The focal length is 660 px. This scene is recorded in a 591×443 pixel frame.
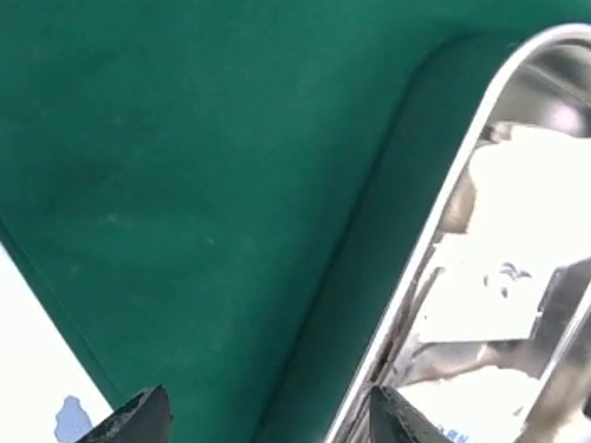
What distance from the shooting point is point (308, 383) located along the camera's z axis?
0.721 feet

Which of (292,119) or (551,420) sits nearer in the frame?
(292,119)

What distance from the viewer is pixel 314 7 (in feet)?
0.643

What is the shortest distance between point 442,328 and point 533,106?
0.294ft

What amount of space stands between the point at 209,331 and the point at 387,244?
66 millimetres

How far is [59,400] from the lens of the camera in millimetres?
203

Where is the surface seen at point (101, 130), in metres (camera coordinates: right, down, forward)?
(-0.052, -0.024, 0.181)

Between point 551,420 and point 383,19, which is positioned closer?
point 383,19

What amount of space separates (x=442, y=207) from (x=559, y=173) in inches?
3.40

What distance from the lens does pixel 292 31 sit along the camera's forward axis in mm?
195

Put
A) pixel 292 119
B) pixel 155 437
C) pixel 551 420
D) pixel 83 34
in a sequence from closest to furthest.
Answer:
1. pixel 155 437
2. pixel 83 34
3. pixel 292 119
4. pixel 551 420

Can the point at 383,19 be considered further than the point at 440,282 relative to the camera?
No

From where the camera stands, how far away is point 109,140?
0.599ft

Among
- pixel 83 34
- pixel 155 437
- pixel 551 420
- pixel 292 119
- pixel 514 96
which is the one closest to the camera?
pixel 155 437

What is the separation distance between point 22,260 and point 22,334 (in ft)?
0.078

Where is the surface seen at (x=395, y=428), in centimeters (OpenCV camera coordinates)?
(1.7, 3.6, 11.1)

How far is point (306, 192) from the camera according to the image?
216 mm

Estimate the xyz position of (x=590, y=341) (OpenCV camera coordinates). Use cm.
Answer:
(13.4, 5.4, 29.0)

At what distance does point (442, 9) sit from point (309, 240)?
8.6cm

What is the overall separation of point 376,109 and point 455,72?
0.029 metres

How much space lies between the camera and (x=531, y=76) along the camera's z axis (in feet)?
0.759

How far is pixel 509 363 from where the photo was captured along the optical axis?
280 mm

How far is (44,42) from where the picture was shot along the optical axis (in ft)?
0.550
